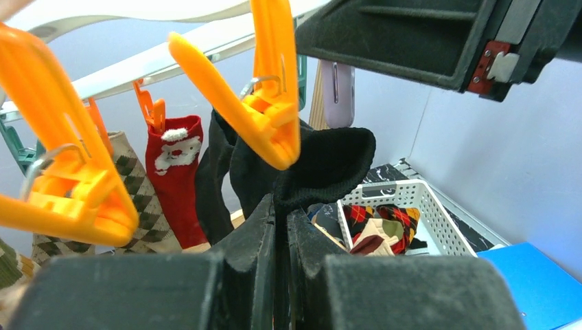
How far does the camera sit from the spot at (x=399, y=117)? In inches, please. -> 32.3 in
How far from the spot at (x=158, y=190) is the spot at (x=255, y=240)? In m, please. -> 0.338 m
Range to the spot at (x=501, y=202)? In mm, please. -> 701 mm
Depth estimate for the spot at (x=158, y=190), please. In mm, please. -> 388 mm
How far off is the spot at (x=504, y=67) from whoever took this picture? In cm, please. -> 10.1 cm
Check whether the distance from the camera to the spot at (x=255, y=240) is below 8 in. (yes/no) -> Yes
